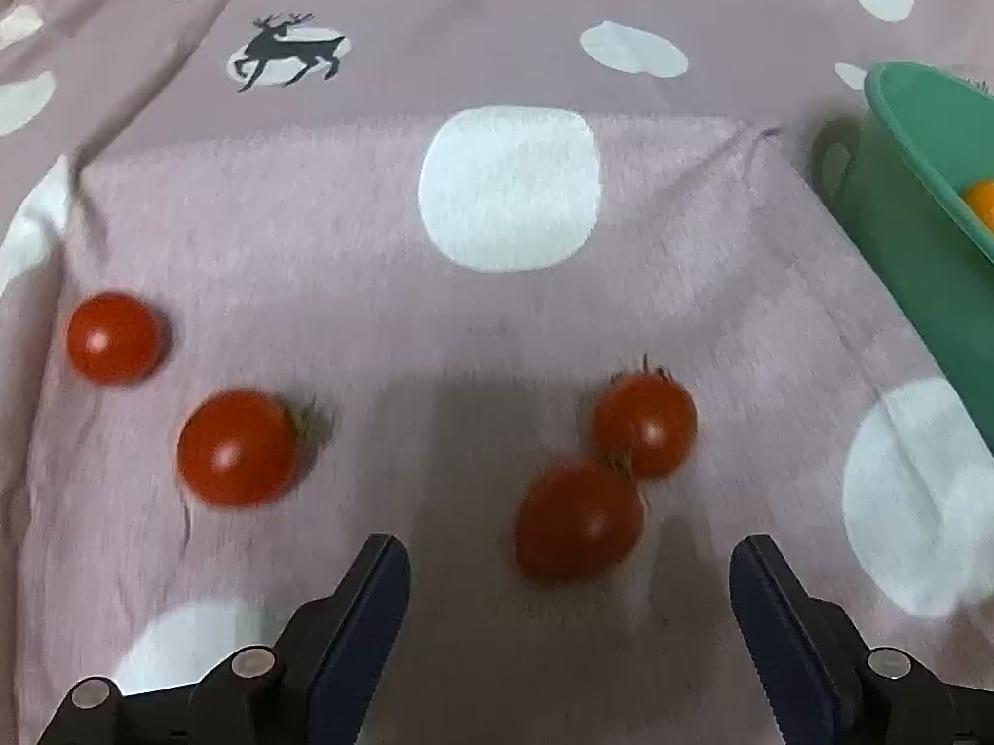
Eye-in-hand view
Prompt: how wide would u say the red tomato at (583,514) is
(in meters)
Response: About 0.029 meters

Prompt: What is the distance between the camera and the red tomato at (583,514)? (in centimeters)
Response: About 12.9 centimeters

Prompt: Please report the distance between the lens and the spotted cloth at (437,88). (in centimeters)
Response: About 25.1 centimeters

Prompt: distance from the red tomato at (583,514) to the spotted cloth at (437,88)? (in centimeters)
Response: About 21.7 centimeters

